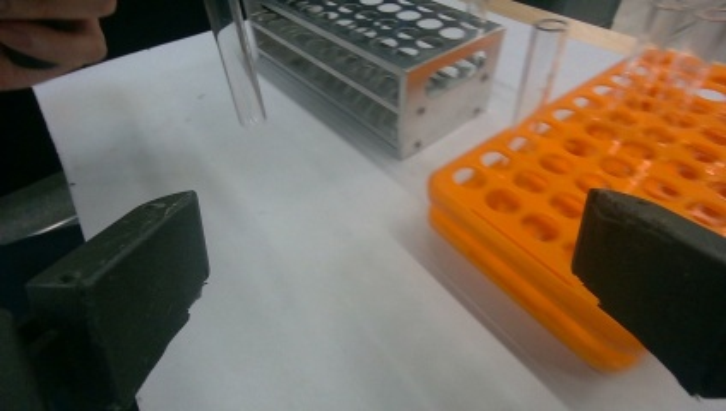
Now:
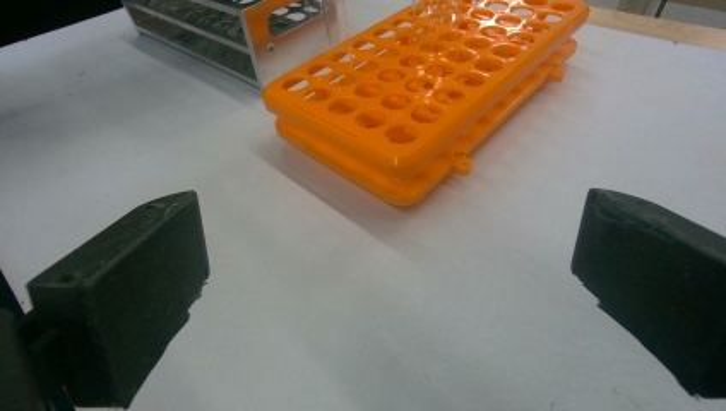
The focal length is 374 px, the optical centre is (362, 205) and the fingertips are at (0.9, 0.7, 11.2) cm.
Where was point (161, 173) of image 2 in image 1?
[288, 243]
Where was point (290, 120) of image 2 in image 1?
[451, 216]
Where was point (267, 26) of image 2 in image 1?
[425, 87]
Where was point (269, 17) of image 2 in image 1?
[428, 78]
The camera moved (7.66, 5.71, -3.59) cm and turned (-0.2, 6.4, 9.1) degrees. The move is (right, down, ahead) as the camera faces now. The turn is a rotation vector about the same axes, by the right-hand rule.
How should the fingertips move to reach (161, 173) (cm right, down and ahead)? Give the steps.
Same point in image 1: (288, 243)
Lens distortion: small
With the camera's turn undone = (288, 243) rotated by (0.2, -6.4, -9.1) degrees = (251, 258)
Shift in x = 251 - 161 = 90 px
Pixels from centre = 251 - 362 = -111 px
Depth = (focal length * move right - pixels from centre * move ahead) / shift = (374 * 7.66 - (-111) * (-3.59)) / 90 = (2864.84 - 398.49) / 90 = 2466.35 / 90 = 27.4 cm
Right of the camera = (x - centre x) * depth / focal length = (161 - 362) * 27.4 / 374 = -14.7 cm
Down from the camera = (y - centre y) * depth / focal length = (173 - 205) * 27.4 / 374 = -2.3 cm
From the fingertips = (right, down, depth) - fingertips = (-14.7, -2.3, 27.4) - (0.9, 0.7, 11.2) = (-15.6, -3.0, 16.2) cm
Between the fingers? no
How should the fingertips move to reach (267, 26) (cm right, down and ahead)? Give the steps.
Same point in image 1: (425, 87)
Lens distortion: small
With the camera's turn undone = (425, 87) rotated by (0.2, -6.4, -9.1) degrees = (364, 82)
Shift in x = 364 - 267 = 97 px
Pixels from centre = 364 - 362 = 2 px
Depth = (focal length * move right - pixels from centre * move ahead) / shift = (374 * 7.66 - 2 * (-3.59)) / 97 = (2864.84 - (-7.18)) / 97 = 2872.02 / 97 = 29.6 cm
Right of the camera = (x - centre x) * depth / focal length = (267 - 362) * 29.6 / 374 = -7.5 cm
Down from the camera = (y - centre y) * depth / focal length = (26 - 205) * 29.6 / 374 = -14.2 cm
From the fingertips = (right, down, depth) - fingertips = (-7.5, -14.2, 29.6) - (0.9, 0.7, 11.2) = (-8.4, -14.9, 18.4) cm
Between the fingers? no
